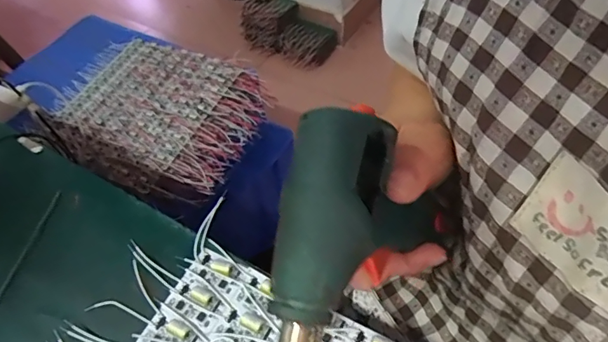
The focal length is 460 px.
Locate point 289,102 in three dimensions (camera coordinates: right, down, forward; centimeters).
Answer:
(-5.3, -24.9, 165.6)

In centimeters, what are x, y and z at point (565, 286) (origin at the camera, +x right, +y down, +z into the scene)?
(10.6, 4.7, 18.8)

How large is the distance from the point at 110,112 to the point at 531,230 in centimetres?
73.5

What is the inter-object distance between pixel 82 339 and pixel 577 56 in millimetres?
281

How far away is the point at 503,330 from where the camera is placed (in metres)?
0.273

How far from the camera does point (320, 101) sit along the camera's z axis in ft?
5.354

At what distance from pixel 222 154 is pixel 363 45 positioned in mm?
1135

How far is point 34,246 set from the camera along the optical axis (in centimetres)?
30.5

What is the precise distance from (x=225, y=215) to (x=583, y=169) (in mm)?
792

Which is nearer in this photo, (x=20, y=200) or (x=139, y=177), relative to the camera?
(x=20, y=200)

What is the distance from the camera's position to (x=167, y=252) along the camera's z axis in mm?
290

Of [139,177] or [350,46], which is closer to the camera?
[139,177]

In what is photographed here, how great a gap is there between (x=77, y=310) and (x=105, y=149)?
501 mm

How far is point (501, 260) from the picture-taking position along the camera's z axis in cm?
21.2

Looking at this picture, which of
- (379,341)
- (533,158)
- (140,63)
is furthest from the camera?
(140,63)

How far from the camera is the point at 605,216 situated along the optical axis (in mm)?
166

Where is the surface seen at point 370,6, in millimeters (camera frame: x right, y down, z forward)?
(268, -670, 1869)

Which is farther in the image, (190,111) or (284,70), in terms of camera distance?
(284,70)

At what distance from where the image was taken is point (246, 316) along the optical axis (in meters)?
0.256

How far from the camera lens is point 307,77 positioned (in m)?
1.655

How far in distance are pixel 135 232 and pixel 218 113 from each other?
48.2cm

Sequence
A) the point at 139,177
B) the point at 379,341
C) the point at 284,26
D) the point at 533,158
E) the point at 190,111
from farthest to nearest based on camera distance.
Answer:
the point at 284,26, the point at 190,111, the point at 139,177, the point at 379,341, the point at 533,158

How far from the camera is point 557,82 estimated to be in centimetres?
18.9
